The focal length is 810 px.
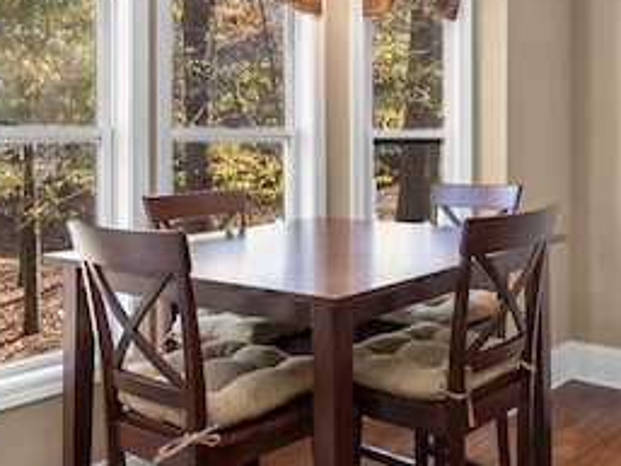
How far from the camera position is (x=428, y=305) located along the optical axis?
2.68 metres

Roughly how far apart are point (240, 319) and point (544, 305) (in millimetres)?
951

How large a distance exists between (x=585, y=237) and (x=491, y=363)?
2169 mm

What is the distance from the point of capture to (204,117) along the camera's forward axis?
130 inches

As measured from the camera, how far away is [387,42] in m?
3.70

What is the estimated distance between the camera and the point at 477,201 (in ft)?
9.83

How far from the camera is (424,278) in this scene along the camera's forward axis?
1922 mm

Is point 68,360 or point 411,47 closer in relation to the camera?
point 68,360

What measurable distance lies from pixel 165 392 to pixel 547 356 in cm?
123

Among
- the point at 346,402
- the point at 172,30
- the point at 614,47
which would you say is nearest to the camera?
the point at 346,402

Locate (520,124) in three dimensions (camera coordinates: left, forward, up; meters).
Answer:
(-0.98, 3.66, 0.51)

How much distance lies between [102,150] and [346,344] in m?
1.57

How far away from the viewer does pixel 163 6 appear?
120 inches

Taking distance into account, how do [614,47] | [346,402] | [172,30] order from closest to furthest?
[346,402] → [172,30] → [614,47]

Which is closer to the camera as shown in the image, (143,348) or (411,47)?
(143,348)

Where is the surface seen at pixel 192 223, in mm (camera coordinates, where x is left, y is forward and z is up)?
(447, 3370, 49)

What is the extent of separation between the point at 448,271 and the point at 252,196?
1624 millimetres

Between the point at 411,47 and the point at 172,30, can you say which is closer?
the point at 172,30

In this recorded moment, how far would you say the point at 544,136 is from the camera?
3.81 meters

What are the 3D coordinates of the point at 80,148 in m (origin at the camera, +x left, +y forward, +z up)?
(0.77, 2.99, 0.30)

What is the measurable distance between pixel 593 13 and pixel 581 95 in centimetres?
42

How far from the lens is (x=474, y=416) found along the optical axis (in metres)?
2.01

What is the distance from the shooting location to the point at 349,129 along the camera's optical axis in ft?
12.0
